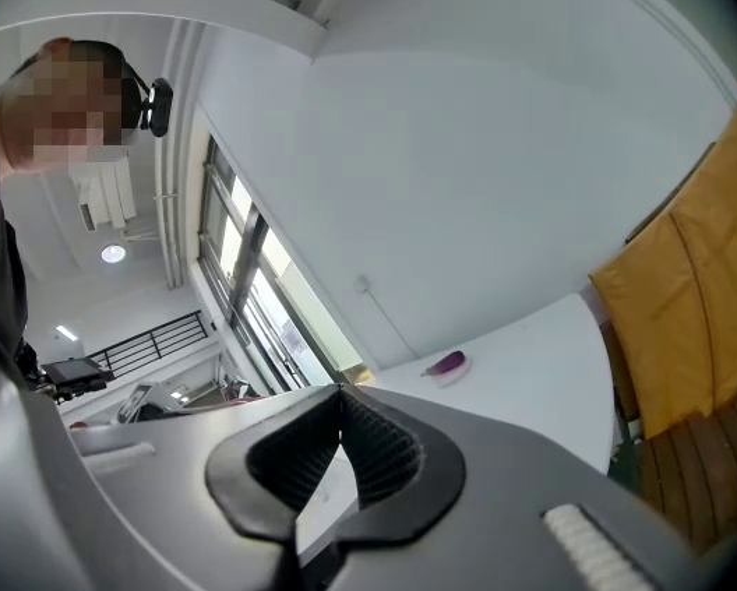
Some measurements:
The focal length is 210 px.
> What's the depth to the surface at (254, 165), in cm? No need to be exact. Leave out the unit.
134
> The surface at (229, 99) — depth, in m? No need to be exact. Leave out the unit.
1.25
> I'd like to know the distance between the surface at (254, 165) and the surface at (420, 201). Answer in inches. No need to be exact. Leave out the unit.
54
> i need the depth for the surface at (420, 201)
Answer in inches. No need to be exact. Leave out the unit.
33
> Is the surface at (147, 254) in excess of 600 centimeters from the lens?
No.
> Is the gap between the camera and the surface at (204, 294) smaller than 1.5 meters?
No.
